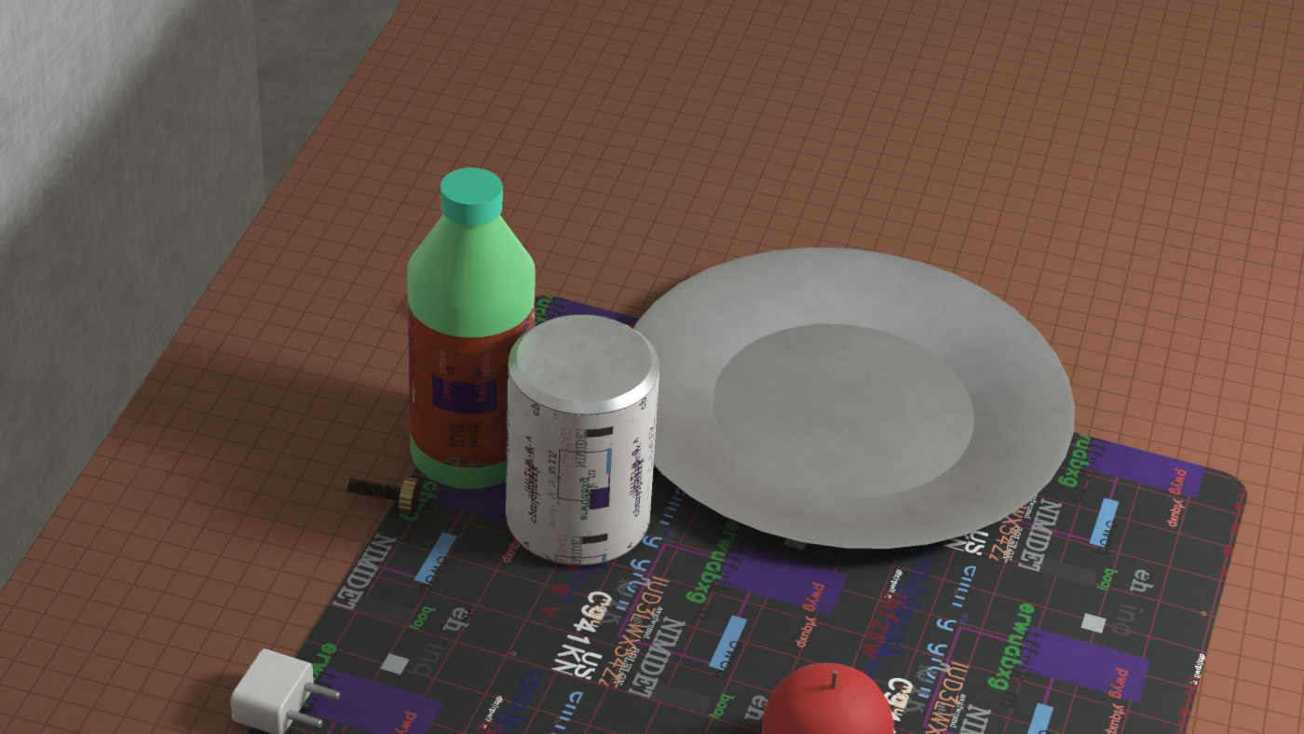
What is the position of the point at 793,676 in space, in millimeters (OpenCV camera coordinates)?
(65, 143, 1199)

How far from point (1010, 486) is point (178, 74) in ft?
2.882

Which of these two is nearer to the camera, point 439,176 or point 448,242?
point 448,242

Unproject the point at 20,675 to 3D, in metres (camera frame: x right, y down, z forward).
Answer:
(-0.302, 0.148, 1.244)

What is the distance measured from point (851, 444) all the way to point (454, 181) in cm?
27.0

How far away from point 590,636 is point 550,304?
25.9 centimetres

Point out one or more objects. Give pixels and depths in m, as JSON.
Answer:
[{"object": "can", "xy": [580, 439], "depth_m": 1.255}, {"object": "bottle", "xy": [466, 333], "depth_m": 1.287}]

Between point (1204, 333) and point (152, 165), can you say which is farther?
point (152, 165)

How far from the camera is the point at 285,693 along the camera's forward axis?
47.83 inches

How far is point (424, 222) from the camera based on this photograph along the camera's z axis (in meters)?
1.529

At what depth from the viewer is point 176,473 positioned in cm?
135.6

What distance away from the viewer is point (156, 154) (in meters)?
1.974

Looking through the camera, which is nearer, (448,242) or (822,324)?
(448,242)

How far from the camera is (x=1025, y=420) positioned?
139.9 centimetres

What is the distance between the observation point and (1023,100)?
5.430 ft

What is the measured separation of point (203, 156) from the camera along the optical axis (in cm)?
206.8

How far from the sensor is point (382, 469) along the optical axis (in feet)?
4.480

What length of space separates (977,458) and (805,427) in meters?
0.094
